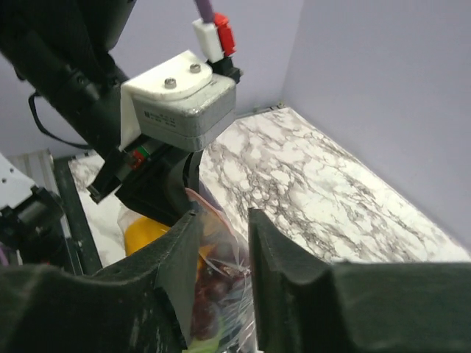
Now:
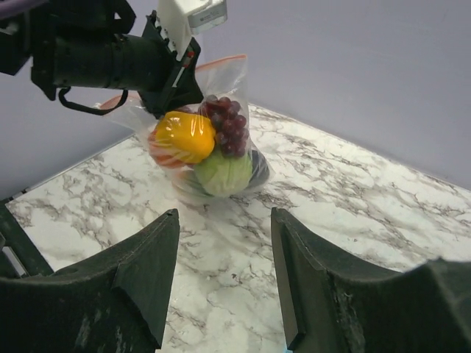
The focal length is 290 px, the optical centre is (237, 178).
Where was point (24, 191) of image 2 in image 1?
[87, 154]
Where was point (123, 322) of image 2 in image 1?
on the gripper
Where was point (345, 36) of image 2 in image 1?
[447, 99]
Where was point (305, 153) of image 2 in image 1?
[362, 201]
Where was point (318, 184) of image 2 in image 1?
[367, 240]
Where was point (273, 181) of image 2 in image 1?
[322, 221]
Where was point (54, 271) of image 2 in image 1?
[95, 243]
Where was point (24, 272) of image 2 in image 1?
[69, 235]
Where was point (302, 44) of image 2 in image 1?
[396, 92]
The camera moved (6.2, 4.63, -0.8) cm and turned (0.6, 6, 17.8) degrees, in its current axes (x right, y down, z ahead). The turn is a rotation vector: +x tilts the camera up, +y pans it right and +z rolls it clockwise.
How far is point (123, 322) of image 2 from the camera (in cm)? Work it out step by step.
Match in image 1: it moves with the camera, so can't triangulate
Depth by eye ≈ 7.7 cm
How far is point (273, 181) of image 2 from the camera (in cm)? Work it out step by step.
Match in image 1: (322, 221)
Lens distortion: small
Corrected for the turn = (322, 221) rotated by (-0.6, -6, -17.8) degrees = (300, 200)
Shift in x = 300 - 273 = 27 px
Pixels from centre = 300 - 237 = 63 px
Depth = (focal length · move right - pixels from centre · move ahead) / shift = (290 · 6.2 - 63 · (-0.8)) / 27 = (1798 - (-50.4)) / 27 = 1848.4 / 27 = 68.5 cm
